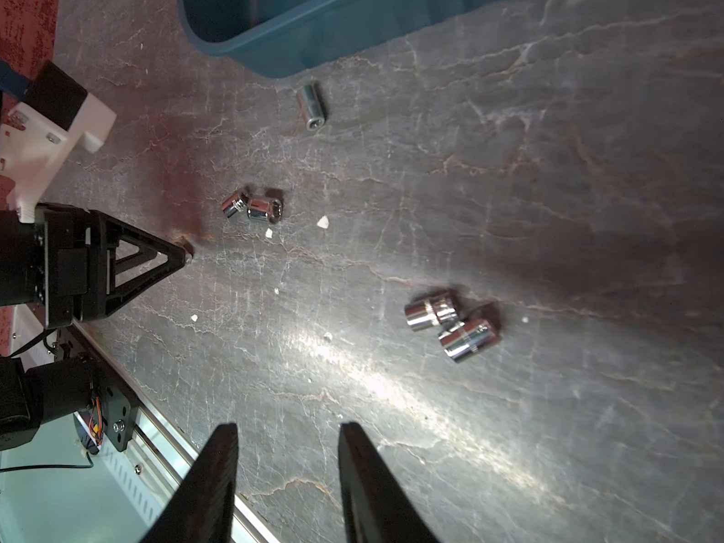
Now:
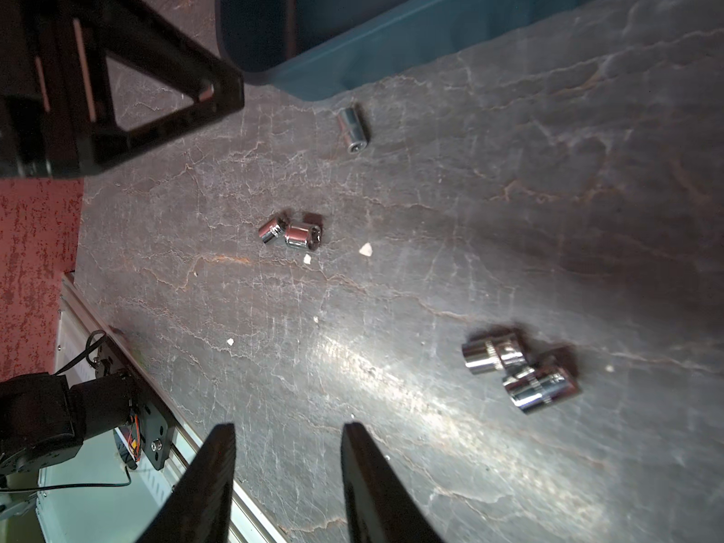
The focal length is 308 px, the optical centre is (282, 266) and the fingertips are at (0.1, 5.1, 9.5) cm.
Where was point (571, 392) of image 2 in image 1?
[493, 340]
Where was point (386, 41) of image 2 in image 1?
[340, 19]
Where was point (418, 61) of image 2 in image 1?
[371, 43]
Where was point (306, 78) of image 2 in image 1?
[267, 54]
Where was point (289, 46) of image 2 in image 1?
[251, 15]
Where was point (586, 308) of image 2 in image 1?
[507, 268]
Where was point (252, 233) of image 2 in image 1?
[216, 209]
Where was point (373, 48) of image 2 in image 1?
[328, 25]
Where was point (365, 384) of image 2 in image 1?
[321, 350]
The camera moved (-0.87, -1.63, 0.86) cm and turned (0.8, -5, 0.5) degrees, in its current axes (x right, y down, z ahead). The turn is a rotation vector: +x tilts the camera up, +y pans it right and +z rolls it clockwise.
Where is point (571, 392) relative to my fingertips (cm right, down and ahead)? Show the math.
In image 1: (493, 340)
Lens distortion: small
Without the rotation = (493, 340) rotated by (-0.8, 5, -0.5) degrees = (537, 348)
Disparity in y = 348 − 392 = -44 px
Pixels from centre = 348 − 266 = 82 px
Depth = (focal length × move down − pixels from centre × move ahead) ÷ disparity = (308 × (-1.63) − 82 × 0.86) ÷ (-44) = (-502.04 − 70.52) ÷ (-44) = -572.56 ÷ (-44) = 13.0 cm
Right of the camera ≈ 12.2 cm
Down from the camera ≈ 5.0 cm
Offset = (right, down, depth) − fingertips = (12.2, 5.0, 13.0) − (0.1, 5.1, 9.5) = (12.1, -0.1, 3.5) cm
Is that point where the fingertips would close? no
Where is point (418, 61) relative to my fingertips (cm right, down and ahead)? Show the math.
In image 1: (371, 43)
Lens distortion: small
Without the rotation = (371, 43) rotated by (-0.8, 5, -0.5) degrees = (398, 42)
Disparity in x = 398 − 418 = -20 px
Pixels from centre = 398 − 282 = 116 px
Depth = (focal length × move right − pixels from centre × move ahead) ÷ disparity = (308 × (-0.87) − 116 × 0.86) ÷ (-20) = (-267.96 − 99.76) ÷ (-20) = -367.72 ÷ (-20) = 18.4 cm
Right of the camera ≈ 8.1 cm
Down from the camera ≈ -11.5 cm
Offset = (right, down, depth) − fingertips = (8.1, -11.5, 18.4) − (0.1, 5.1, 9.5) = (8.0, -16.6, 8.9) cm
Is that point where the fingertips would close? no
